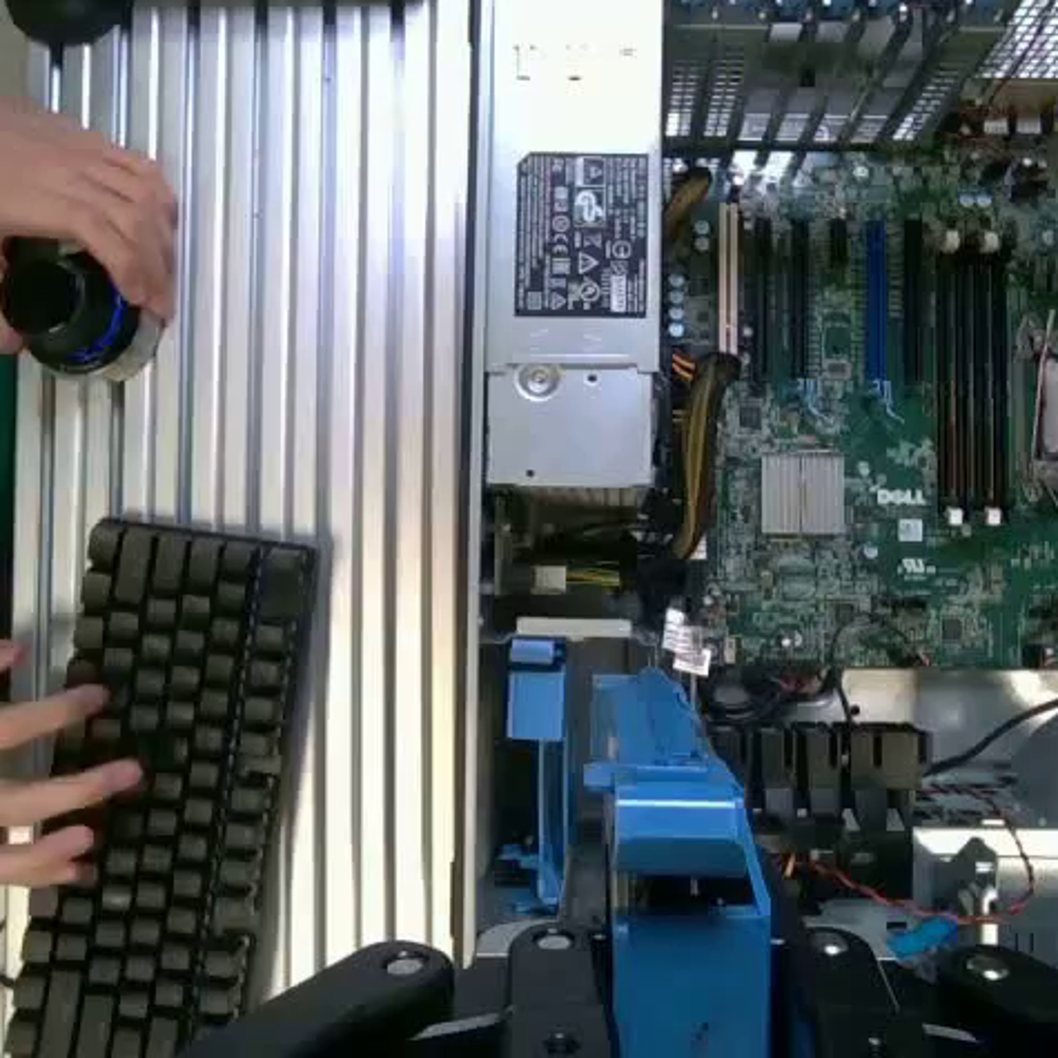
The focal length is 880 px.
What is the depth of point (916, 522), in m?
0.467
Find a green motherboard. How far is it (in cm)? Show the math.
Pixel: (921, 513)
Opposite edges: (948, 149), (975, 667)
Apparent size = √((975 - 948)² + (667 - 149)²) = 519 px
True size ≈ 28.2 cm
Depth = focal length × true size / apparent size = 880 × 28.2 / 519 = 47.8 cm
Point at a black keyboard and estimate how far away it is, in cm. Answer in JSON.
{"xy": [192, 622], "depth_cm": 45.9}
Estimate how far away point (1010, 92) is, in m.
0.447
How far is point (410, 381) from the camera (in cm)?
50.1
